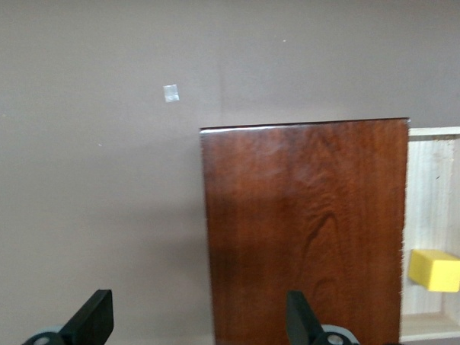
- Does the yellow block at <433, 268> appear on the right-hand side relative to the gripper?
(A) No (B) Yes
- B
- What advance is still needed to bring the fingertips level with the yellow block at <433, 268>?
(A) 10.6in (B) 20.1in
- A
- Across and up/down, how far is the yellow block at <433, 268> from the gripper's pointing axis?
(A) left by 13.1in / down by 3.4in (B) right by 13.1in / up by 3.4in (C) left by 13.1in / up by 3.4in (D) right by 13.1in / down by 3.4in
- D
